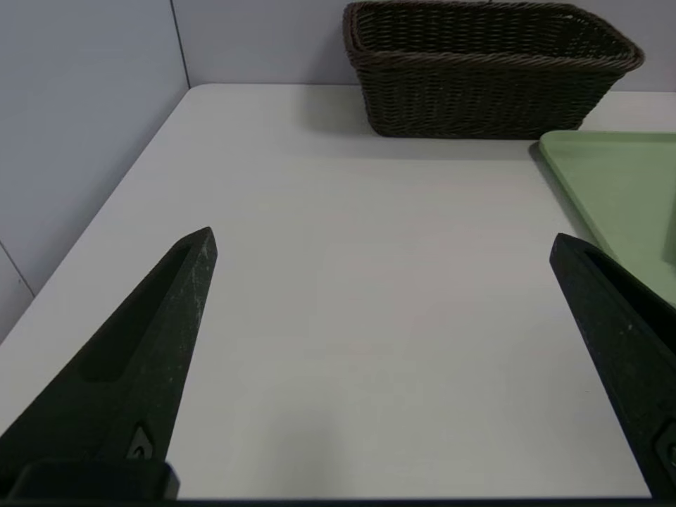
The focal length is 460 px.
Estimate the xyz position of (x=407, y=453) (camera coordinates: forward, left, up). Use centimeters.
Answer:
(23.7, -3.7, -10.5)

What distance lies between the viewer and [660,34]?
0.577 m

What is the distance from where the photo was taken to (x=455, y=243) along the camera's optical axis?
1.207 feet

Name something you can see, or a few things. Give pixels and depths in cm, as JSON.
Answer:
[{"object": "tray", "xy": [629, 191], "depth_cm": 42.3}]

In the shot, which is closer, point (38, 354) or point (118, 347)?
point (118, 347)

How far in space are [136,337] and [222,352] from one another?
212 mm

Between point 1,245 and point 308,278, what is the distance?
21.0cm

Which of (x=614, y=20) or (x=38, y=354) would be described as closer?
(x=38, y=354)

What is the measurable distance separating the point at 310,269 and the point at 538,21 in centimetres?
45.8

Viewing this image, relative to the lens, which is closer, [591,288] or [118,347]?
[118,347]

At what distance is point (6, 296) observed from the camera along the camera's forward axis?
0.314m

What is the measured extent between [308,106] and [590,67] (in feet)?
1.046

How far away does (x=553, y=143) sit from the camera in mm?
493

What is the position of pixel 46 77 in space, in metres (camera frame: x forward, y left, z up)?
(0.349, 0.223, 0.135)

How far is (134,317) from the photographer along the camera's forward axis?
3.48 inches

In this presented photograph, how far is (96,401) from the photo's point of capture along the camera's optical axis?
70 millimetres

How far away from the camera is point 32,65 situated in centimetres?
33.5

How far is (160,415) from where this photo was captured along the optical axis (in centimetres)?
8.5
